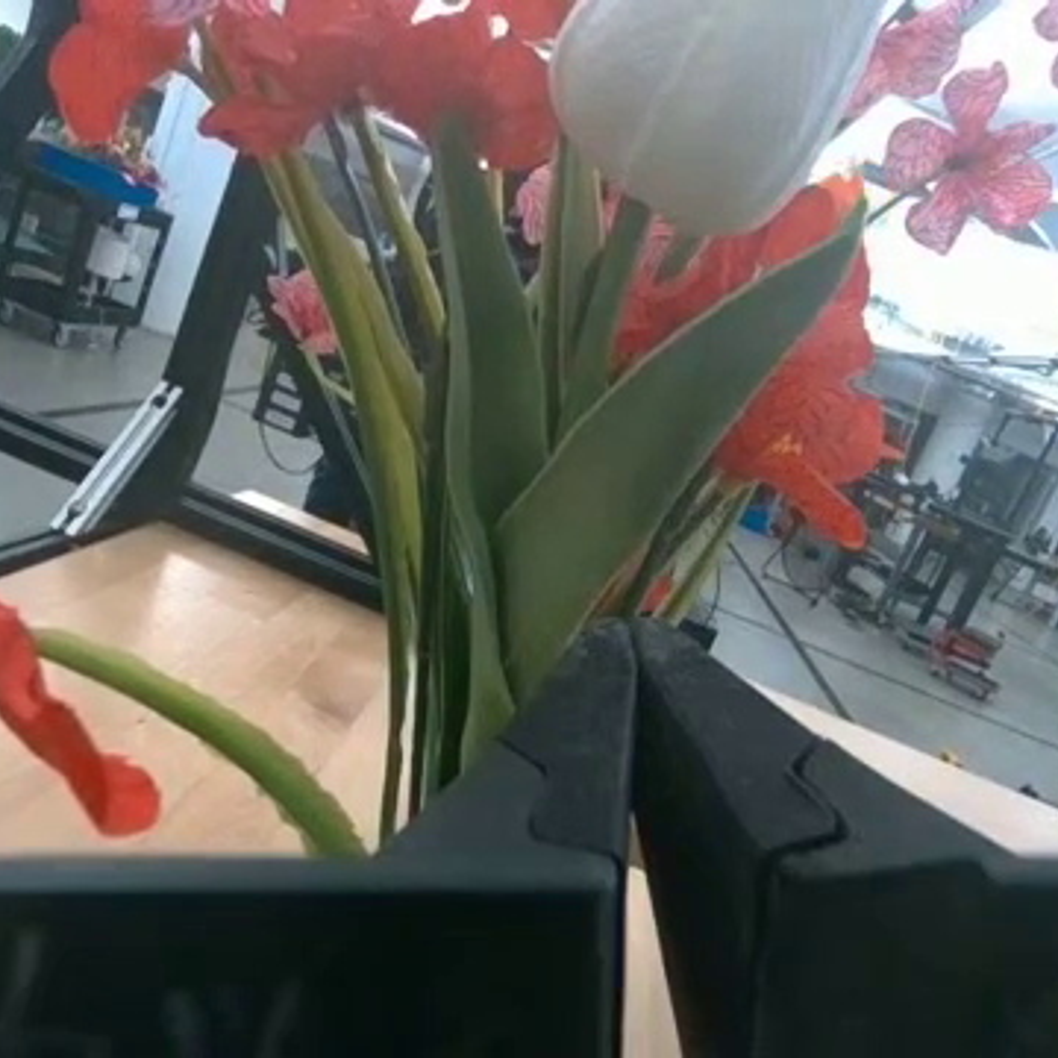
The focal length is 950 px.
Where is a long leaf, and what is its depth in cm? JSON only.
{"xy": [577, 527], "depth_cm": 12.2}
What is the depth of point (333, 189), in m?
0.132
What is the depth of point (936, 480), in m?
4.527
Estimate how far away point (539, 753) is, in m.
0.074
